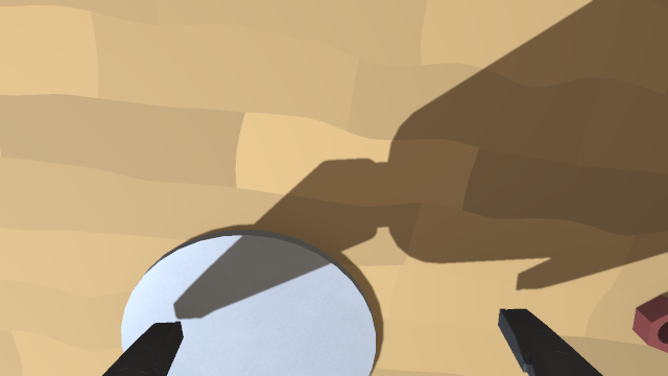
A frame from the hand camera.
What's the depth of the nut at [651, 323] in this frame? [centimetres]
15.4 cm

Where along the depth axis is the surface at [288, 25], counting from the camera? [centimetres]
12.6 cm

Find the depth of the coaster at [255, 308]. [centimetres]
15.3 cm

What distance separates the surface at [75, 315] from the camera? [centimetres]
15.7 cm

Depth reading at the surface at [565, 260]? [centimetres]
15.5 cm

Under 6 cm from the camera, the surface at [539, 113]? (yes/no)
No

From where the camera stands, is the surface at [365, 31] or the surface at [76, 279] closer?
The surface at [365, 31]

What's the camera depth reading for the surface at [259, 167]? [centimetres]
14.0 cm

